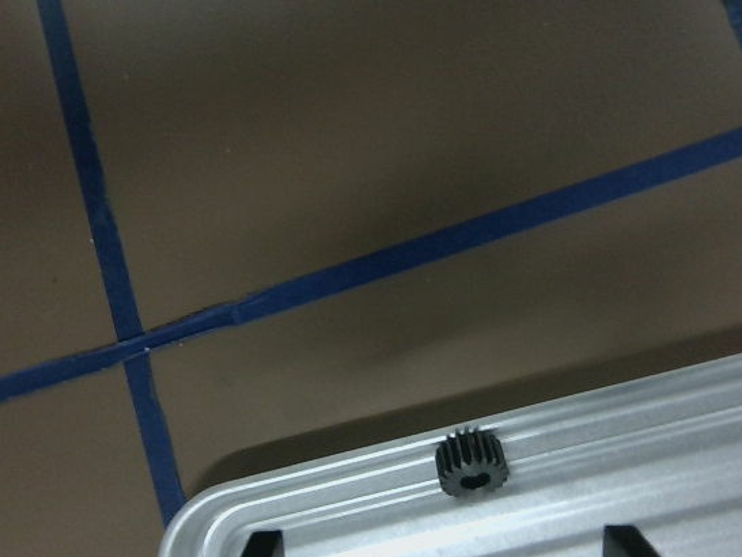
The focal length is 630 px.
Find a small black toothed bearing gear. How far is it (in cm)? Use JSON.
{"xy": [470, 461], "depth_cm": 19.0}
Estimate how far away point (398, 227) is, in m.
0.224
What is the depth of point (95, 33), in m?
0.250
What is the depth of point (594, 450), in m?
0.203
